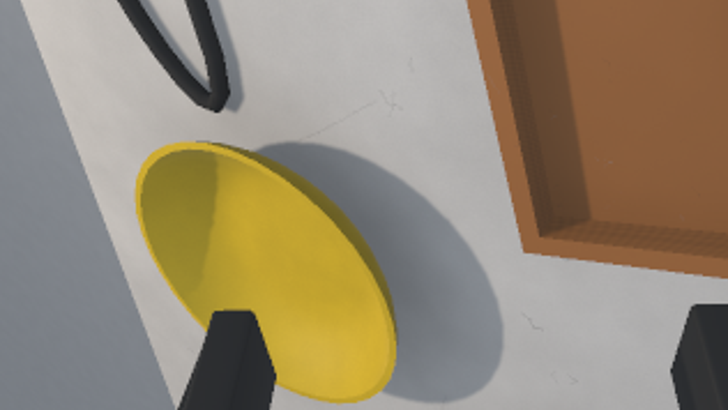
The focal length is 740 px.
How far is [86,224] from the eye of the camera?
2.558 meters

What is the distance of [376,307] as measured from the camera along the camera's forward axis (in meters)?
0.289

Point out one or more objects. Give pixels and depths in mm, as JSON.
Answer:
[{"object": "bowl", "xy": [270, 263], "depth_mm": 322}]

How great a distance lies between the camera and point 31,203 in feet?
8.882

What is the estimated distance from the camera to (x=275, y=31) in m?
0.248

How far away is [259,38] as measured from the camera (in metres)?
0.254

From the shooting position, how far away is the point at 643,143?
18.6 cm

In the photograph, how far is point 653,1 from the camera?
0.539ft
